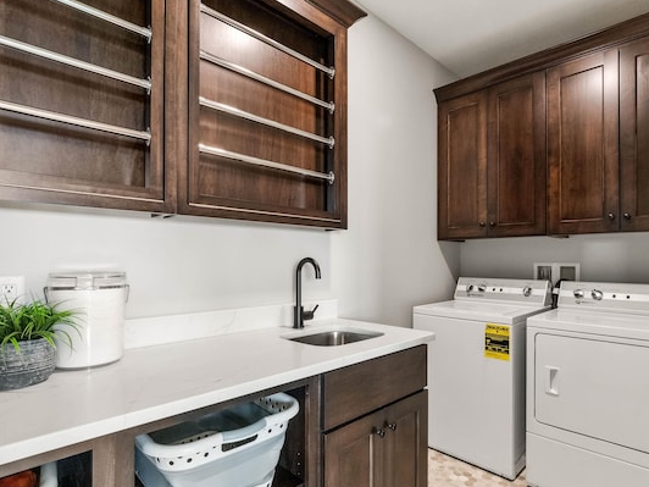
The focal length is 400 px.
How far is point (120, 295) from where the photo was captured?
127cm

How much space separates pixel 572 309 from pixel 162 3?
253 cm

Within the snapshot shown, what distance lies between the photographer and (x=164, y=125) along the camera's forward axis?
1.32m

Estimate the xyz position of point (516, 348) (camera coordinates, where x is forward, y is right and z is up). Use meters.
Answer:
(2.15, 1.07, -0.58)

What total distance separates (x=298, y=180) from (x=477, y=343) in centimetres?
138

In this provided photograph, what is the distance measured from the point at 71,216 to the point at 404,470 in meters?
1.49

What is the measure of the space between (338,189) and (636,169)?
1.61 m

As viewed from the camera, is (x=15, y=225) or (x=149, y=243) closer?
(x=15, y=225)

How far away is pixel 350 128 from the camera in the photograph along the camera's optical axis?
2264 millimetres

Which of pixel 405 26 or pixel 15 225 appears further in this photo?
pixel 405 26

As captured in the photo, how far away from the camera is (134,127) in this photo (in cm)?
141

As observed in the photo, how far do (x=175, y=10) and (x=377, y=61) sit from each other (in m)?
1.41

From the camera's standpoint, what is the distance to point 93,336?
1.20m

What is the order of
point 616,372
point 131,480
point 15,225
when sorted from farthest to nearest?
point 616,372, point 15,225, point 131,480

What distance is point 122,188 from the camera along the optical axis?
4.10ft

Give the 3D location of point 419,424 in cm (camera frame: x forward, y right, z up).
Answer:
(159, 38, -73)

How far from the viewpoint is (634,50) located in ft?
6.69

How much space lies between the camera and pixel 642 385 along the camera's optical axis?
1.73 m

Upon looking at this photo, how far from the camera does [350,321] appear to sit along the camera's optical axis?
2.03 metres

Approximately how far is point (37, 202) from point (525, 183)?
2448mm

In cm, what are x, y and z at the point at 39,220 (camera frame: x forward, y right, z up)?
(130, -88, 7)

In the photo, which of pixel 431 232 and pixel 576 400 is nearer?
pixel 576 400

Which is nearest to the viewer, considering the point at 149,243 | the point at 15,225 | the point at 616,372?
the point at 15,225
